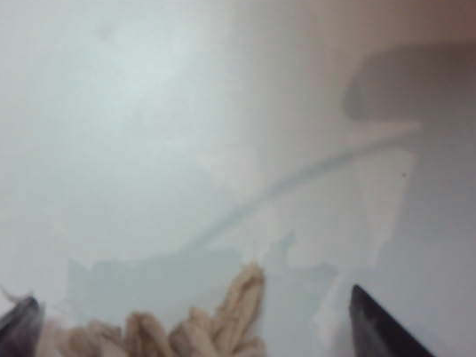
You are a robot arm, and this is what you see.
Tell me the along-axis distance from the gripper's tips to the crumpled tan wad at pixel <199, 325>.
~14 mm
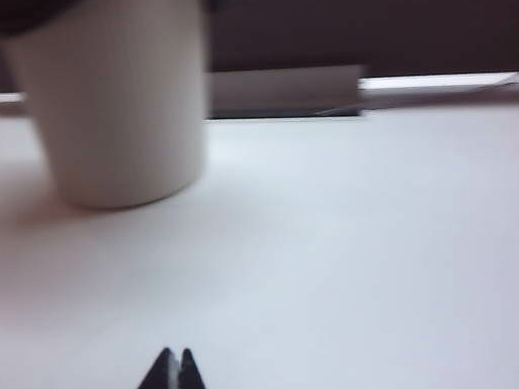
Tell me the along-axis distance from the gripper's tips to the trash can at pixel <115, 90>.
~348 mm
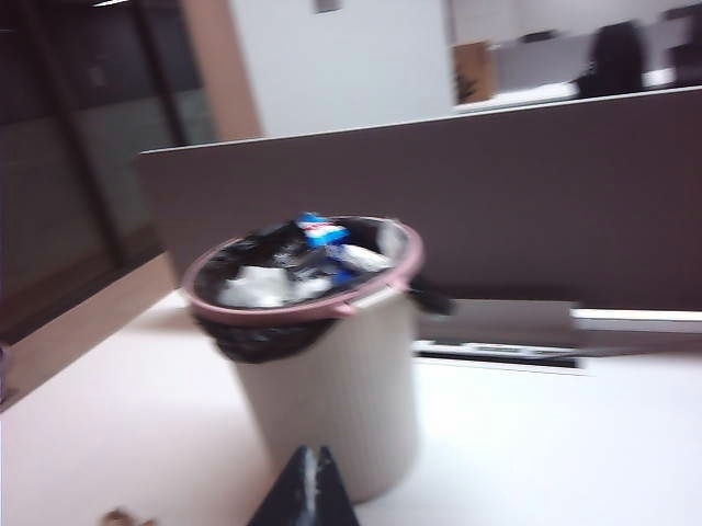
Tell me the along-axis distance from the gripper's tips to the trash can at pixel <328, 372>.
~278 mm
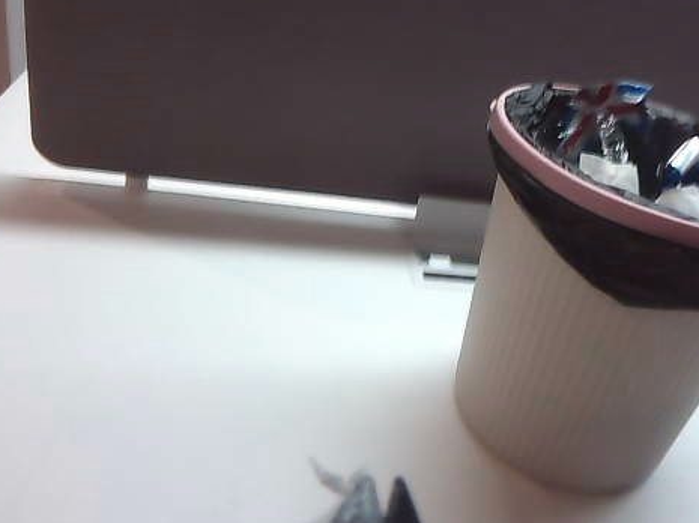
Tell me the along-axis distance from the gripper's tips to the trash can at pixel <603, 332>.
~297 mm
